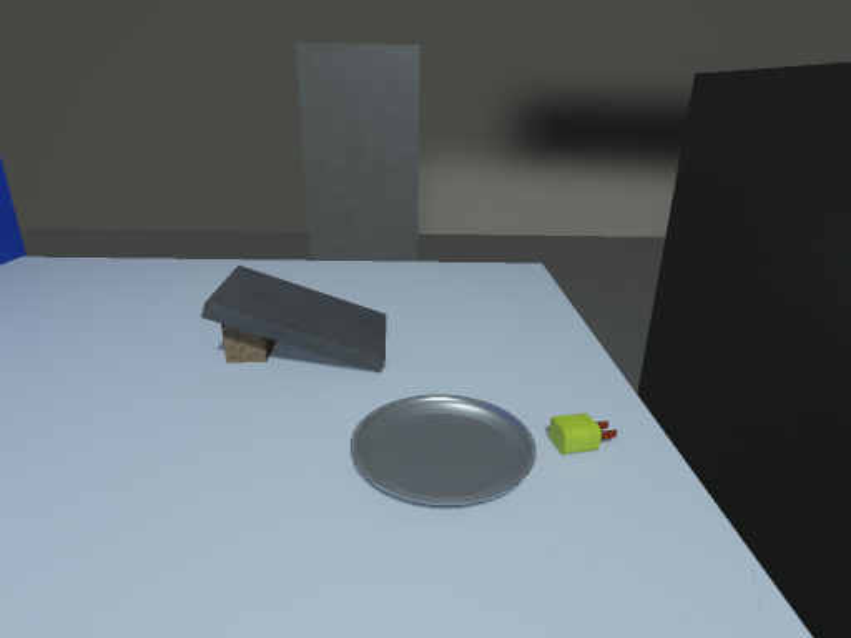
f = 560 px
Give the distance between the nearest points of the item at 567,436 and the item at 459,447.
~1.8 cm

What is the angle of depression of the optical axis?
~22 deg

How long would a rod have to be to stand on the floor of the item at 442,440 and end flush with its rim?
~0.9 cm

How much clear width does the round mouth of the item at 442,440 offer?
~13.3 cm

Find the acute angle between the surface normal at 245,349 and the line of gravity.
~90 deg

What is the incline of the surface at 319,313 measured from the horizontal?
~20 deg

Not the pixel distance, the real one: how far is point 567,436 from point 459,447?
~8.0 cm

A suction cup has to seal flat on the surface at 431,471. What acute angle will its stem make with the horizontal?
~90 deg

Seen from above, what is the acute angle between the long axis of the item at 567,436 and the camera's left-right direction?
~12 deg

